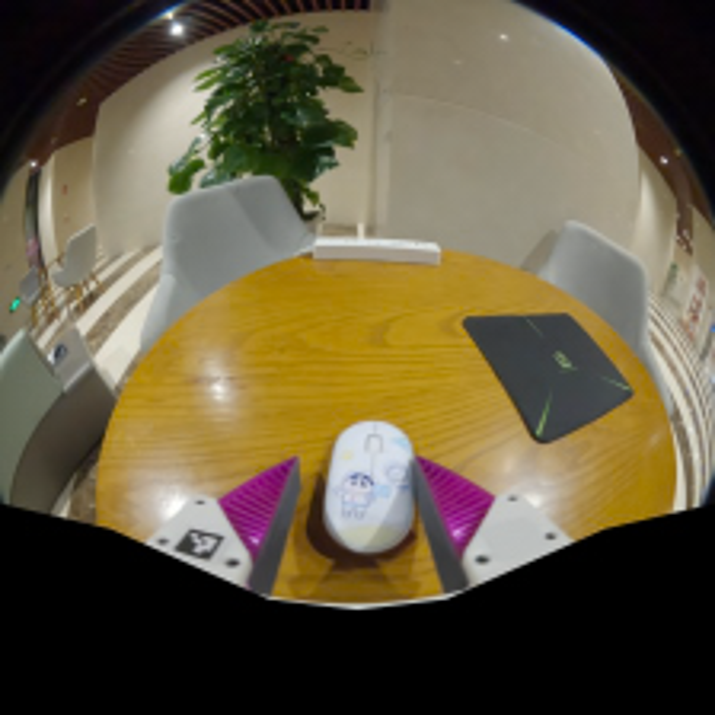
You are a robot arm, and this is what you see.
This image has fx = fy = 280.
distance the surface at (566,362) and the surface at (486,448)
Use millimetres. Answer: ~197 mm
What is the true 3D distance from the surface at (442,183) to the surface at (228,474) (millimetres)? Answer: Estimated: 975 mm.
Looking at this photo, what's the depth of the surface at (528,426) (millimetres)? Answer: The surface at (528,426) sits about 226 mm away.
Of the surface at (253,158) and the surface at (486,448), which lies nearer to the camera? Answer: The surface at (486,448) is the nearer one.
I'd like to know which is nearer the camera: the surface at (442,183) or the surface at (186,486). Answer: Going with the surface at (186,486).
quick check: the surface at (228,474) or the surface at (566,362) closer to cam? Answer: That would be the surface at (228,474).
Measure the straight-line distance from the surface at (186,486) to the surface at (253,158). Use millimetres. Answer: Around 1349 mm.
